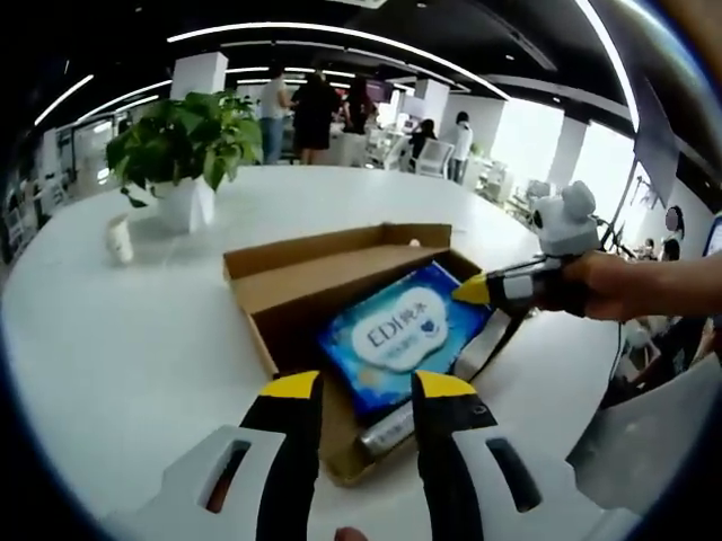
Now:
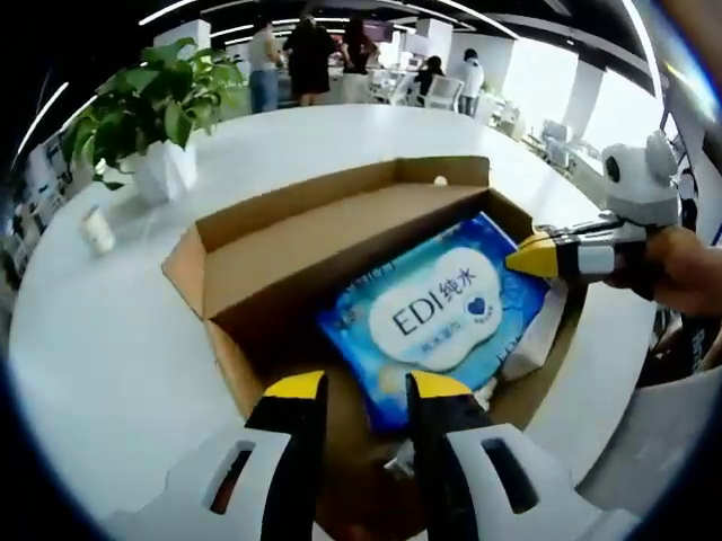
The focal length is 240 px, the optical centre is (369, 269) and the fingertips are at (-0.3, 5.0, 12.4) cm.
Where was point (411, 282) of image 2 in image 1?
[380, 311]
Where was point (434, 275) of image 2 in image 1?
[397, 306]
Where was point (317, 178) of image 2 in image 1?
[322, 235]
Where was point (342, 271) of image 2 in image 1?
[334, 303]
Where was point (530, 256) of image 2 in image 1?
[467, 289]
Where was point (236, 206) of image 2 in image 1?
[259, 247]
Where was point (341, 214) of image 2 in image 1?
[339, 264]
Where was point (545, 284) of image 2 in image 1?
[487, 310]
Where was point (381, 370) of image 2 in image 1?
[360, 370]
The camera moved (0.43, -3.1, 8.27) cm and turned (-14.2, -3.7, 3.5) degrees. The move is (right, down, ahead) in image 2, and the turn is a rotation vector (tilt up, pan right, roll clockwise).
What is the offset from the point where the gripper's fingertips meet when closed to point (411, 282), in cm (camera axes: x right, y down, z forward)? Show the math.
In image 1: (380, 311)
Lens distortion: small
Corrected for the turn = (380, 311) rotated by (14.2, 3.7, -3.5) degrees = (396, 250)
Parallax in y = 250 - 282 = -32 px
Pixels from centre = 250 - 269 = -19 px
Depth = (focal length × move down - pixels from centre × move ahead) / parallax = (240 × (-3.1) - (-19) × 8.27) / (-32) = (-744 - (-157.13)) / (-32) = -586.87 / (-32) = 18.3 cm
Right of the camera = (x - centre x) × depth / focal length = (411 - 369) × 18.3 / 240 = 3.2 cm
Down from the camera = (y - centre y) × depth / focal length = (282 - 269) × 18.3 / 240 = 1.0 cm
From the fingertips = (right, down, depth) - fingertips = (3.2, 1.0, 18.3) - (-0.3, 5.0, 12.4) = (3.5, -4.0, 5.9) cm
Between the fingers? no
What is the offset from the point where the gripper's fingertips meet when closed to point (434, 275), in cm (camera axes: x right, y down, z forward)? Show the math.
In image 1: (397, 306)
Lens distortion: small
Corrected for the turn = (397, 306) rotated by (14.2, 3.7, -3.5) degrees = (413, 244)
Parallax in y = 244 - 275 = -31 px
Pixels from centre = 244 - 269 = -25 px
Depth = (focal length × move down - pixels from centre × move ahead) / parallax = (240 × (-3.1) - (-25) × 8.27) / (-31) = (-744 - (-206.75)) / (-31) = -537.25 / (-31) = 17.3 cm
Right of the camera ≈ 4.9 cm
Down from the camera ≈ 0.5 cm
From the fingertips = (right, down, depth) - fingertips = (4.9, 0.5, 17.3) - (-0.3, 5.0, 12.4) = (5.2, -4.5, 4.9) cm
Between the fingers? no
